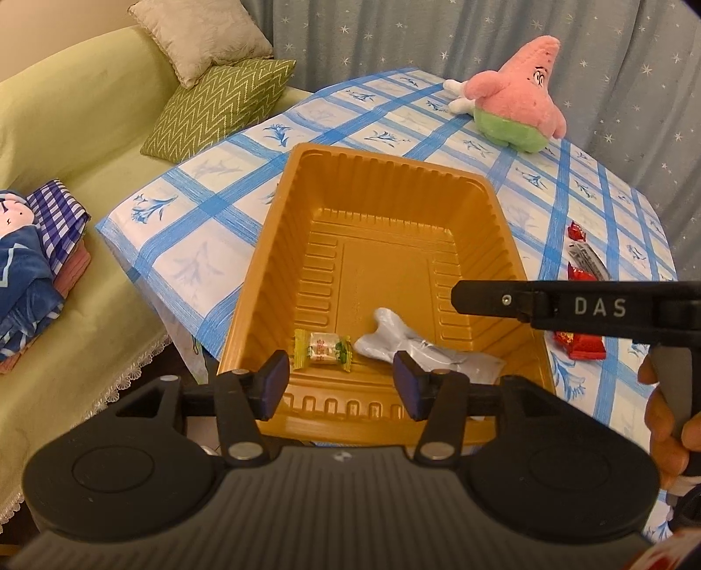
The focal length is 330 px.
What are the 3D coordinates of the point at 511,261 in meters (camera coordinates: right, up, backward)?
(0.142, 0.013, -0.248)

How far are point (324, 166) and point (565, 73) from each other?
75.2 cm

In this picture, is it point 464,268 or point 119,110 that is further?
point 119,110

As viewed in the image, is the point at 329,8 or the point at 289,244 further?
the point at 329,8

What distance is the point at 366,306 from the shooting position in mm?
281

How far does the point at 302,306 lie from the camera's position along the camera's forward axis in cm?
27.2

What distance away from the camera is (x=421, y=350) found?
21.6cm

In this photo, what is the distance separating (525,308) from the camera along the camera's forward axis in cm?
11.9

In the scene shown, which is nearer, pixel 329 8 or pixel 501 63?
pixel 501 63

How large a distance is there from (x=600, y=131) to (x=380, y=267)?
2.789 feet

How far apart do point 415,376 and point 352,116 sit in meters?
0.504

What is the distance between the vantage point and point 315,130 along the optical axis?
0.461 m

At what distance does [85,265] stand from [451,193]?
816mm

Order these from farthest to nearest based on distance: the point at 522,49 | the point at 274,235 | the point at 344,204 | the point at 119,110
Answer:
the point at 119,110, the point at 522,49, the point at 344,204, the point at 274,235

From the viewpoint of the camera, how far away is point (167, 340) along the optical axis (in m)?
0.871

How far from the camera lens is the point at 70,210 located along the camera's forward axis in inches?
22.23

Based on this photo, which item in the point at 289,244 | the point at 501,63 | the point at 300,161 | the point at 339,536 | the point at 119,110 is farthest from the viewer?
the point at 119,110

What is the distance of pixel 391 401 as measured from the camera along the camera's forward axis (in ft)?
0.752

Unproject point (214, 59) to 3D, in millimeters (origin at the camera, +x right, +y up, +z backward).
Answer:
(-421, 717, -837)

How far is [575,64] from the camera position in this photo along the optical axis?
0.517 metres

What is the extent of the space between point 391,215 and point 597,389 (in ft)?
0.975

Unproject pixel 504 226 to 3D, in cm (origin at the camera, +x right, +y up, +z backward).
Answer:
(15.1, 4.7, -27.5)
